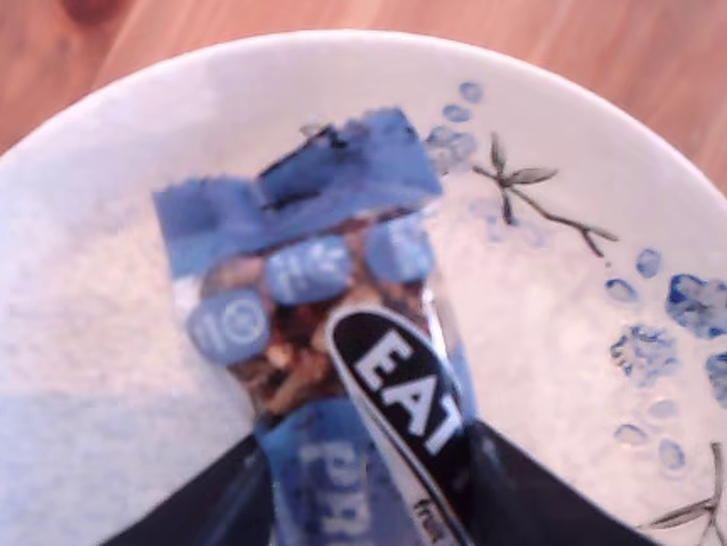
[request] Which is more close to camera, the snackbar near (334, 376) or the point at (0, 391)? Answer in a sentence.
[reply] The nearer to the camera, of the snackbar near (334, 376) and the point at (0, 391), is the snackbar near (334, 376).
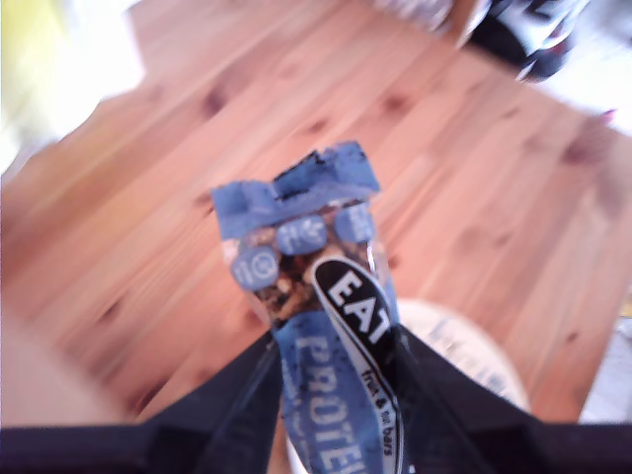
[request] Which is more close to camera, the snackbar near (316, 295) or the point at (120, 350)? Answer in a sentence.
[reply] The nearer to the camera, of the snackbar near (316, 295) and the point at (120, 350), is the snackbar near (316, 295).
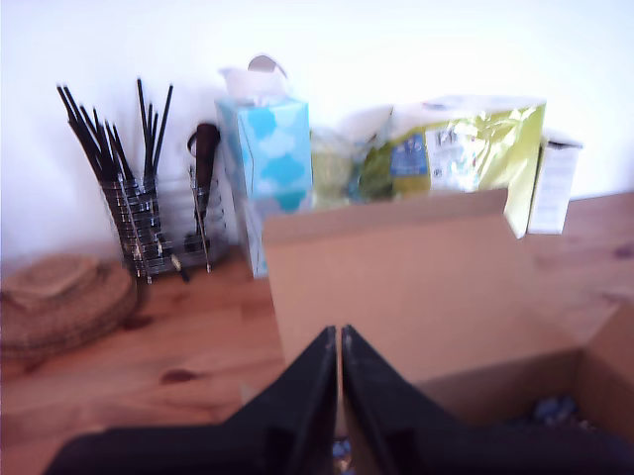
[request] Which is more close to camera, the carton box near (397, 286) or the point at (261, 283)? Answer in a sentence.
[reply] The nearer to the camera, of the carton box near (397, 286) and the point at (261, 283), is the carton box near (397, 286).
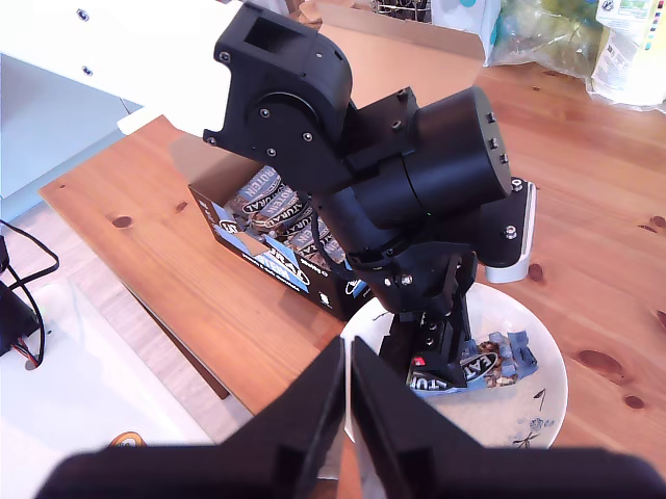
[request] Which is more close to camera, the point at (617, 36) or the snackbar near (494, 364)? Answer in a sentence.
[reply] The nearer to the camera, of the point at (617, 36) and the snackbar near (494, 364), is the snackbar near (494, 364).
